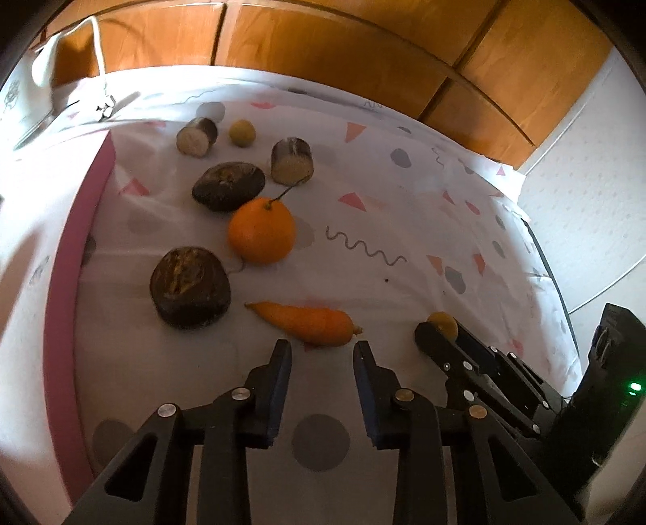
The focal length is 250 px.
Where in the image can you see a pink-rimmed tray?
(60,282)

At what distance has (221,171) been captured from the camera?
14.7 centimetres

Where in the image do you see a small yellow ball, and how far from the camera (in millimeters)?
[242, 133], 193 millimeters

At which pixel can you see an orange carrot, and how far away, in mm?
[306,320], 130 mm

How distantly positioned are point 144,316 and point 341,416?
0.387 ft

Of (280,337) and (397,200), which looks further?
(397,200)

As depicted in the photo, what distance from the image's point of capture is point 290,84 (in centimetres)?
28.9

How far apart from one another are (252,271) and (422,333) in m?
0.12

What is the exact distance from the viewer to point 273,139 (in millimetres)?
221

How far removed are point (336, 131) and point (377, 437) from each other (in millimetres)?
281

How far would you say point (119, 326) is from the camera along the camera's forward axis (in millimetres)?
97

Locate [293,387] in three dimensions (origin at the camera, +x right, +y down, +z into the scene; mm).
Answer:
(-14, 55, 119)

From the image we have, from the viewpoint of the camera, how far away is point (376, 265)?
184mm

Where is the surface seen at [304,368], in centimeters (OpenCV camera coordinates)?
(-0.9, 4.7, 12.7)

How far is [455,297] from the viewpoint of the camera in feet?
0.65

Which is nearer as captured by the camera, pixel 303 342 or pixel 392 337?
pixel 303 342

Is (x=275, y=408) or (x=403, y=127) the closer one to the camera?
(x=275, y=408)

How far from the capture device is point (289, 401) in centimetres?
11.4

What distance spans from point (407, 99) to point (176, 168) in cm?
40.8

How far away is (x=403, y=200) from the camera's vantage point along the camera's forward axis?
0.25 metres
